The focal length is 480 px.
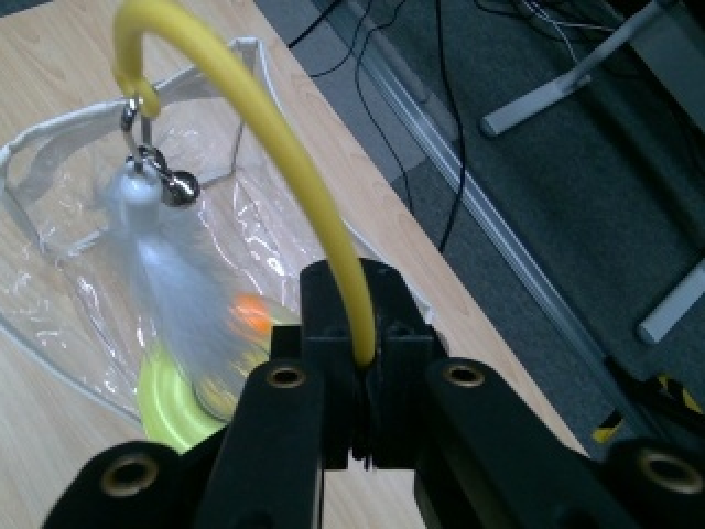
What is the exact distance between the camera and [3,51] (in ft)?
1.508

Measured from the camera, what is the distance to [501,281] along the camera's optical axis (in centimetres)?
145.4

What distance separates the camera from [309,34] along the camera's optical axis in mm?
1487

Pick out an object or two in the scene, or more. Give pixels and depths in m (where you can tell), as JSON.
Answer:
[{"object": "wand", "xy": [261, 109]}, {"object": "feather", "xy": [172, 274]}, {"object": "open bag", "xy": [40, 254], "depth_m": 0.423}]

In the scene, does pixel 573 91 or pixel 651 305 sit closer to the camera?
pixel 651 305

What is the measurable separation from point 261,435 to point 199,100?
0.526 meters

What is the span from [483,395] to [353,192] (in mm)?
496

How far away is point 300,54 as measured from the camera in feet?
4.772

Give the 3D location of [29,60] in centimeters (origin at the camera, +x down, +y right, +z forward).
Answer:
(-21.3, -33.6, 46.6)

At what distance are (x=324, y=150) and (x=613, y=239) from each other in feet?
4.501

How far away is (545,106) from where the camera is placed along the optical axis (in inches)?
64.91

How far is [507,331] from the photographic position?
1.413 metres

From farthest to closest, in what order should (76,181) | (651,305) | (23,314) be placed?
(651,305)
(76,181)
(23,314)

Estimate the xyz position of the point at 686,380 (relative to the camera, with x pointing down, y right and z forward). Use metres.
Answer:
(0.355, 1.016, 1.559)

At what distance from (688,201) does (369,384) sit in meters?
2.070

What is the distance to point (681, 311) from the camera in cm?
158.1

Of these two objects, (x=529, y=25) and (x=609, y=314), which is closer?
(x=609, y=314)

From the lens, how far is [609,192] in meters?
1.669
